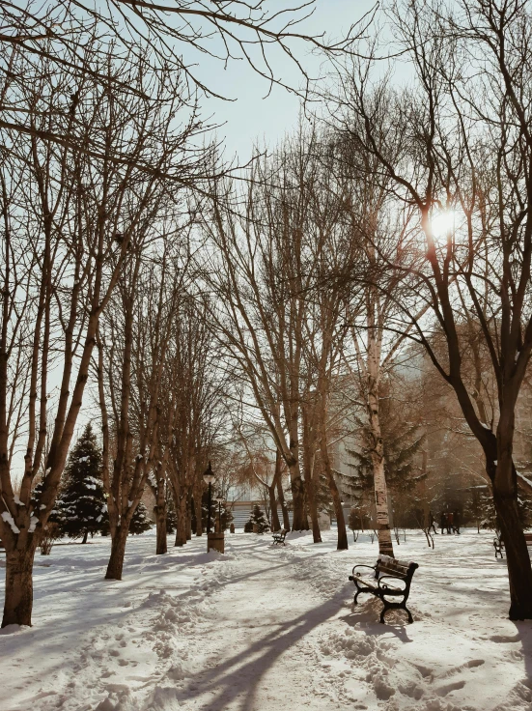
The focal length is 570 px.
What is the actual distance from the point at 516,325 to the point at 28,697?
6.55 m

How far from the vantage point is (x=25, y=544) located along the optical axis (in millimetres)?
6838

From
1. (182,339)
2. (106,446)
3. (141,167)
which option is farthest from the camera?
(182,339)

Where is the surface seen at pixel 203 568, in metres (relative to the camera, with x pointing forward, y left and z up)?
(14.30, 1.59, -5.38)

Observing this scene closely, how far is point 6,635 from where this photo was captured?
6.28 metres

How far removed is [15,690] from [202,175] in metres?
4.29

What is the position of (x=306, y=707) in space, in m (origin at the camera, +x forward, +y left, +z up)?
(4.42, -0.32, -2.75)

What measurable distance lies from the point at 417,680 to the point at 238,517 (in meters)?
74.2

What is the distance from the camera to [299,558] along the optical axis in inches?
640

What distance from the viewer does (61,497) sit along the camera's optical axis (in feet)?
120

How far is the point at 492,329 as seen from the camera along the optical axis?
1585 cm

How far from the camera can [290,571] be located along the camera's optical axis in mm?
13667

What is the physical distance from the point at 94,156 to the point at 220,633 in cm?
594

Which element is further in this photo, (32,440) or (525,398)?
(525,398)

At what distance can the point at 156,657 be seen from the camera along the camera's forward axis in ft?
18.9

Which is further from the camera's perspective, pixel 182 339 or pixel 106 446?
pixel 182 339

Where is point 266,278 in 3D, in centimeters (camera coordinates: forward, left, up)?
(1981, 0, 269)

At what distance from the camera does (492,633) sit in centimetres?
618

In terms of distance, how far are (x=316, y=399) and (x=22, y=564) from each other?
11913 millimetres

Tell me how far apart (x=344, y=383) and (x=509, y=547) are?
1404cm

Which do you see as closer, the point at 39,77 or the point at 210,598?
the point at 39,77

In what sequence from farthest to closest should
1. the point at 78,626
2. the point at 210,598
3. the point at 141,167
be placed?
1. the point at 210,598
2. the point at 78,626
3. the point at 141,167

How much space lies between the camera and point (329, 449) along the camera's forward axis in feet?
115
